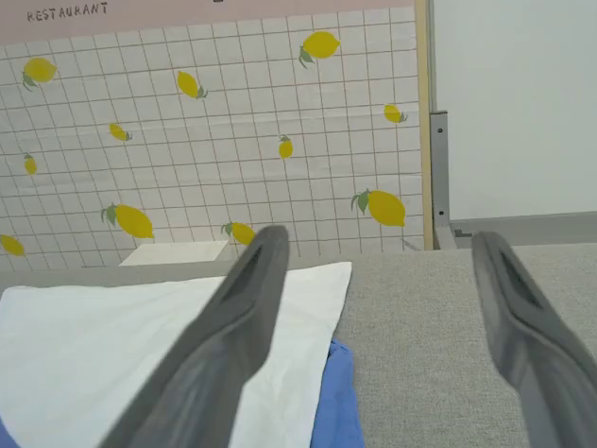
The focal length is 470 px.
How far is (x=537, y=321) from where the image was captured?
78mm

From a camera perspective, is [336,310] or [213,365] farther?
[336,310]

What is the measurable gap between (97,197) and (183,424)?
3.796ft

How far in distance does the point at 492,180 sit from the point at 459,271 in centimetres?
70.9

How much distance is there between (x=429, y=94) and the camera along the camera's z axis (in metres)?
0.905

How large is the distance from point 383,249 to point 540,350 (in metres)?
0.987

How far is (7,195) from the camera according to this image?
3.872ft

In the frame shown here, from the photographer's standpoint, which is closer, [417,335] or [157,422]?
[157,422]

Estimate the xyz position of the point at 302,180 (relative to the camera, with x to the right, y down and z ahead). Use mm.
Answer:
(12, -94, 1019)

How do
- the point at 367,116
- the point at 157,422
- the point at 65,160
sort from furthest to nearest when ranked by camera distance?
the point at 65,160 > the point at 367,116 > the point at 157,422

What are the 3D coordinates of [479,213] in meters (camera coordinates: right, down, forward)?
(0.454, -0.024, 1.124)

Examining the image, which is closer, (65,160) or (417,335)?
(417,335)

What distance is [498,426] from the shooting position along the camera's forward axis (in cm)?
28.2

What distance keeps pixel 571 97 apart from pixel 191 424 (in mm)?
1131

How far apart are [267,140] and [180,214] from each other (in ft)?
0.916

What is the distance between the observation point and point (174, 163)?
1.058m

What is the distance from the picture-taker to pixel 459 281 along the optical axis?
1.442 feet

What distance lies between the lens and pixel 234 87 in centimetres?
95.9

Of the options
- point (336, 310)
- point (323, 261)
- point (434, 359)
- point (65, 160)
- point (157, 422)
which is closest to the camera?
point (157, 422)

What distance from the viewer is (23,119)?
108.1cm

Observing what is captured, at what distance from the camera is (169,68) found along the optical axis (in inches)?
38.13

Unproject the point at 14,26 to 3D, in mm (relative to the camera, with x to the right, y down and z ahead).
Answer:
(-568, -397, 989)

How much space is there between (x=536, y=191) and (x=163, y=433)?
1.174m
